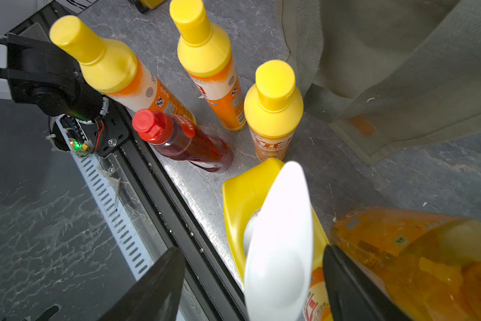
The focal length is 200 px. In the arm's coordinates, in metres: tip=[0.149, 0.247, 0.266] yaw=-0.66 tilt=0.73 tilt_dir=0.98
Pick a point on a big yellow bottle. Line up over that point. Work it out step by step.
Big yellow bottle: pixel (204, 46)
Going straight down, the gripper lands at: (254, 256)
Gap right in the image ≈ -0.049 m
Gap up in the image ≈ 0.149 m
Image right, in the arm's axes = (cos(yaw), sin(yaw)) = (cos(-0.66), sin(-0.66)) = (0.790, -0.613)
Image up, in the arm's axes = (-sin(yaw), cos(yaw)) = (0.613, 0.790)
Move = gap right × image right + gap up × image up = -0.049 × (0.790, -0.613) + 0.149 × (0.613, 0.790) = (0.053, 0.148) m
Target = tip + move = (0.149, 0.247) + (0.053, 0.148) = (0.202, 0.395) m
Length of the move = √(0.053² + 0.148²) = 0.157 m
Lined up before moving (within 0.02 m)? 0.157 ≥ 0.02, so no
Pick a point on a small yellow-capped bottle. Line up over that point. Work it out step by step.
Small yellow-capped bottle: pixel (273, 99)
Going straight down, the gripper lands at: (254, 256)
Gap right in the image ≈ 0.011 m
Gap up in the image ≈ 0.087 m
Image right, in the arm's axes = (cos(yaw), sin(yaw)) = (cos(-0.66), sin(-0.66)) = (0.790, -0.613)
Image up, in the arm's axes = (-sin(yaw), cos(yaw)) = (0.613, 0.790)
Move = gap right × image right + gap up × image up = 0.011 × (0.790, -0.613) + 0.087 × (0.613, 0.790) = (0.062, 0.062) m
Target = tip + move = (0.149, 0.247) + (0.062, 0.062) = (0.211, 0.309) m
Length of the move = √(0.062² + 0.062²) = 0.088 m
Lined up before moving (within 0.02 m)? 0.088 ≥ 0.02, so no
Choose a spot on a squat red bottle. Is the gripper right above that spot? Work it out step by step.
Squat red bottle: pixel (177, 138)
Going straight down, the gripper lands at: (254, 256)
Gap right in the image ≈ -0.085 m
Gap up in the image ≈ 0.081 m
Image right, in the arm's axes = (cos(yaw), sin(yaw)) = (cos(-0.66), sin(-0.66)) = (0.790, -0.613)
Image up, in the arm's axes = (-sin(yaw), cos(yaw)) = (0.613, 0.790)
Move = gap right × image right + gap up × image up = -0.085 × (0.790, -0.613) + 0.081 × (0.613, 0.790) = (-0.017, 0.116) m
Target = tip + move = (0.149, 0.247) + (-0.017, 0.116) = (0.132, 0.363) m
Length of the move = √((-0.017)² + 0.116²) = 0.117 m
Lined up (within 0.02 m)? 0.117 ≥ 0.02, so no
